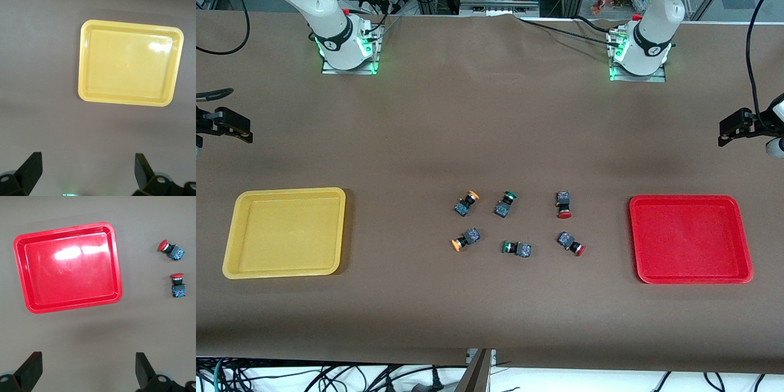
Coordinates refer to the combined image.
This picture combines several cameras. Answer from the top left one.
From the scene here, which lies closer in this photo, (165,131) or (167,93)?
(167,93)

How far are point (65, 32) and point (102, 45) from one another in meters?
0.129

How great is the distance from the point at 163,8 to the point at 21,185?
1.954 feet

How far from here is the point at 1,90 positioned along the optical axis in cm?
57.6

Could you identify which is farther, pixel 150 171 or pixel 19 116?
pixel 19 116

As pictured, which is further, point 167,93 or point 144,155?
point 144,155

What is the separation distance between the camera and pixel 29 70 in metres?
0.559

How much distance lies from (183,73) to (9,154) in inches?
29.21

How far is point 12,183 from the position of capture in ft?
0.337

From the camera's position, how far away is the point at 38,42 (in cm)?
53.6

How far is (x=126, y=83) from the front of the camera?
56.8 cm

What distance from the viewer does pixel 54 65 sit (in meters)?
0.554

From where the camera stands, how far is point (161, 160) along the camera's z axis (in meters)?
0.640

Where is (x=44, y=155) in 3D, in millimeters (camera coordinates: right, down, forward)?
(-216, 234, 638)

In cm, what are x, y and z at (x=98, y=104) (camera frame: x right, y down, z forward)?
(0.3, 2.3, 58.6)

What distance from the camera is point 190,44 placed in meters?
0.534

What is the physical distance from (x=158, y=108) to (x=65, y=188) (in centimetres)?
51.6
